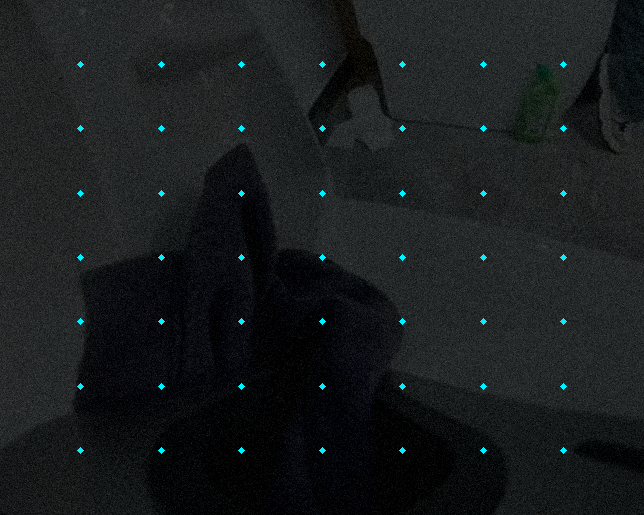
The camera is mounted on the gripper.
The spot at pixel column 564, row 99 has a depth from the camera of 21.1 inches.
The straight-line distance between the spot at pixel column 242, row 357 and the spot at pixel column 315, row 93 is 37.8 inches.
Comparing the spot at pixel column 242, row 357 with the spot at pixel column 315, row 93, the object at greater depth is the spot at pixel column 315, row 93.
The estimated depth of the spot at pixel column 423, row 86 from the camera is 26.8 inches.
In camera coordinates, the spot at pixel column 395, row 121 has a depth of 32.6 inches.
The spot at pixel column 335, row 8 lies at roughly 32.8 inches from the camera.
